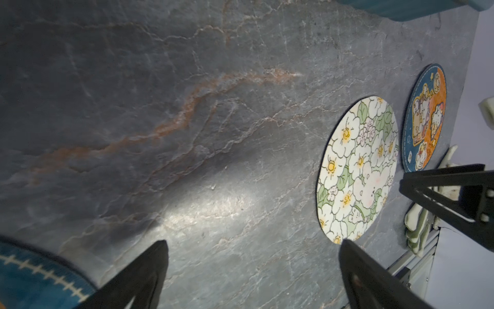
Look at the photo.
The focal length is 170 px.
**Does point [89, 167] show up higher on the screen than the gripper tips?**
yes

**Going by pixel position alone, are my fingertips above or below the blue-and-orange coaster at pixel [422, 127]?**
below

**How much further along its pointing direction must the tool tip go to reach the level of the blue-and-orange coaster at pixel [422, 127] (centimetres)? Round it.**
22

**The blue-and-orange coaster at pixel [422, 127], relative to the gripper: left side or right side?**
right

